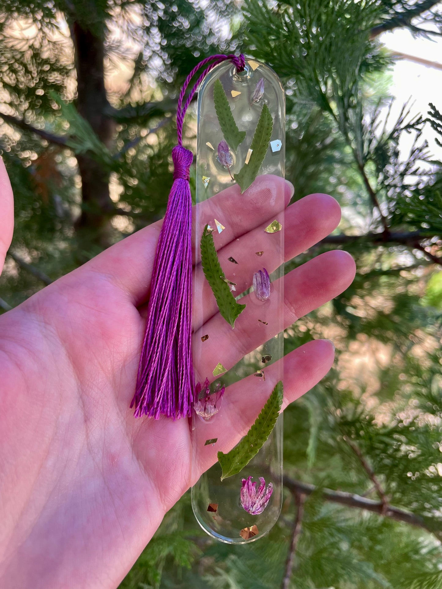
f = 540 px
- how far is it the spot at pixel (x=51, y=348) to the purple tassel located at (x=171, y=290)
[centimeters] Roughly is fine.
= 3
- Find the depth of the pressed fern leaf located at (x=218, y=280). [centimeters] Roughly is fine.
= 15
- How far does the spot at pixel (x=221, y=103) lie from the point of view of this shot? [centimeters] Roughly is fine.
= 15
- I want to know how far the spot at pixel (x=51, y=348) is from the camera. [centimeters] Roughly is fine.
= 14
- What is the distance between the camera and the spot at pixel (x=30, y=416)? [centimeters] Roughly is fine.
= 13
